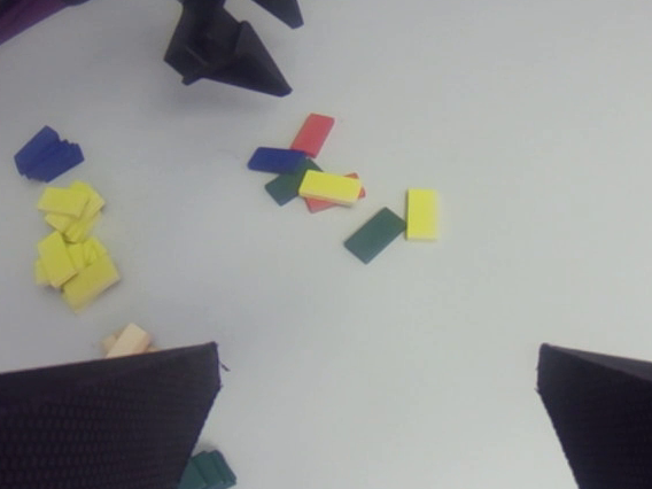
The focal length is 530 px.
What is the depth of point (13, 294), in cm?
33.1
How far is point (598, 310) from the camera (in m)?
0.337
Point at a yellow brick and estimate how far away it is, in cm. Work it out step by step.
Pixel: (326, 187)
Opposite edges: (301, 182), (358, 193)
Apparent span = √((358 - 301)² + (193 - 182)²) = 58 px
Physical span ≈ 4.3 cm
Distance = focal length · physical span / apparent span = 530 · 4.3 / 58 = 39.3 cm
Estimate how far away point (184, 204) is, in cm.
38.0
